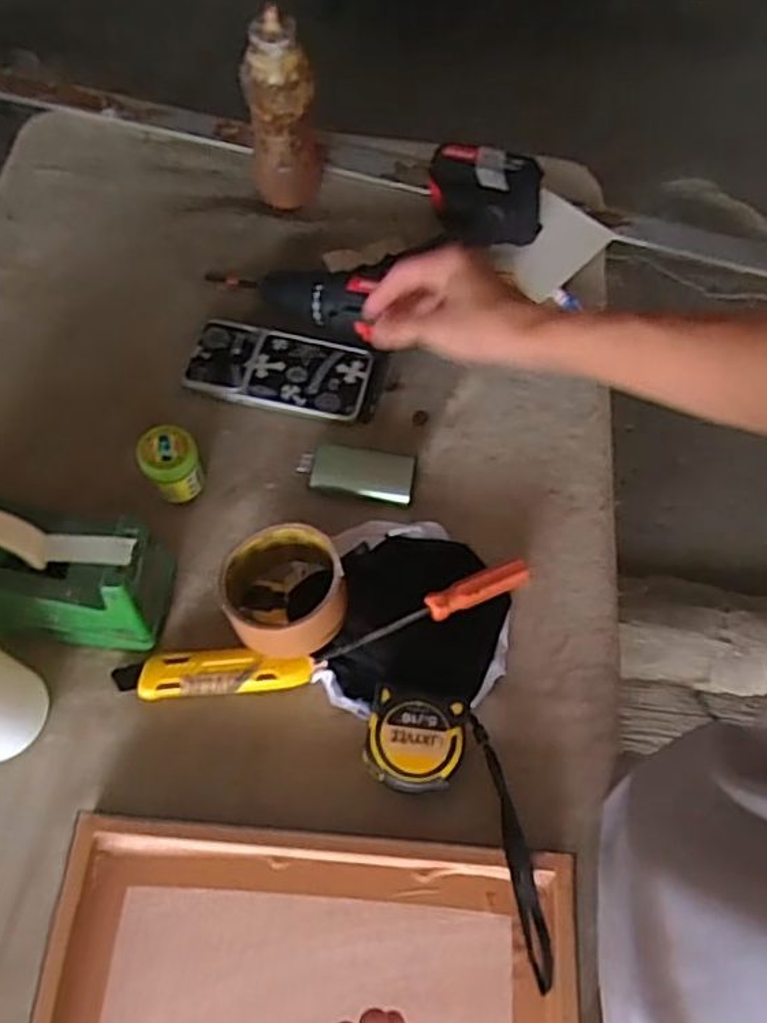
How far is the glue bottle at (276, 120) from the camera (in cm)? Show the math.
Edge pixels: (266, 4), (298, 210)
True size ≈ 19.0 cm
Size in pixels = √((298 − 266)² + (210 − 4)²) = 208 px
Focal length ≈ 760 px
Distance from the camera = focal length × true size ÷ size in pixels = 760 × 19.0 ÷ 208 = 69.4 cm
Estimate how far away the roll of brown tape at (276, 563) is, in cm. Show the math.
Edge pixels: (285, 523), (285, 659)
True size ≈ 9.9 cm
Size in pixels = 659 − 523 = 136 px
Distance from the camera = focal length × true size ÷ size in pixels = 760 × 9.9 ÷ 136 = 55.3 cm
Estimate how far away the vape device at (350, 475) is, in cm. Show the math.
Edge pixels: (300, 464), (415, 483)
True size ≈ 9.5 cm
Size in pixels = √((415 − 300)² + (483 − 464)²) = 117 px
Distance from the camera = focal length × true size ÷ size in pixels = 760 × 9.5 ÷ 117 = 61.7 cm
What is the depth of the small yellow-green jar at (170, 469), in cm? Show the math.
Edge pixels: (172, 424), (172, 504)
True size ≈ 6.3 cm
Size in pixels = 504 − 424 = 80 px
Distance from the camera = focal length × true size ÷ size in pixels = 760 × 6.3 ÷ 80 = 59.9 cm
